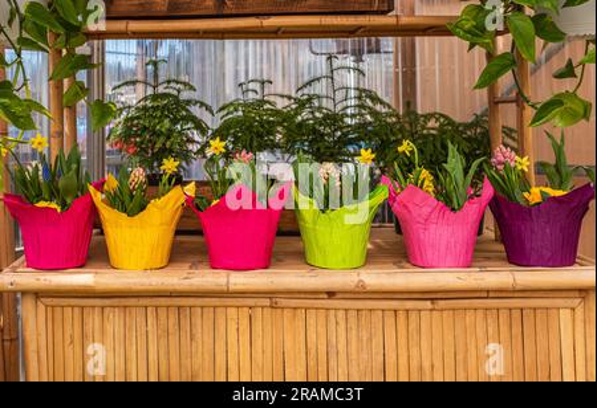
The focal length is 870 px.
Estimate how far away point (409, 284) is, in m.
1.632
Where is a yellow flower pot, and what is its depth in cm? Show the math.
Position in the image: (141, 231)
Opposite edges: (108, 247), (193, 188)
Span in the image = sqrt((193 - 108)**2 + (247 - 188)**2) = 103 px
True span ~ 20.1 cm
Distance = focal length * true span / span in the image = 870 * 20.1 / 103 = 169.8 cm
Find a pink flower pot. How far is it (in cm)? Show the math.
Position in the image: (438, 227)
Opposite edges: (392, 208), (475, 239)
Span in the image = sqrt((475 - 392)**2 + (239 - 208)**2) = 89 px
True span ~ 17.1 cm
Distance = focal length * true span / span in the image = 870 * 17.1 / 89 = 167.2 cm
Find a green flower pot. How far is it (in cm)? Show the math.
Position in the image: (337, 231)
Opposite edges: (304, 245), (386, 198)
Span in the image = sqrt((386 - 304)**2 + (245 - 198)**2) = 95 px
True span ~ 18.5 cm
Distance = focal length * true span / span in the image = 870 * 18.5 / 95 = 169.4 cm
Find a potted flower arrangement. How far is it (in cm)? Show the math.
Position in the image: (238, 211)
Opposite edges: (222, 141), (247, 269)
Span in the image = sqrt((247 - 222)**2 + (269 - 141)**2) = 130 px
True span ~ 25.3 cm
Distance = focal length * true span / span in the image = 870 * 25.3 / 130 = 169.3 cm
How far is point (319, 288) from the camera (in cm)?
164.0
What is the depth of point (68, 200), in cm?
171.7
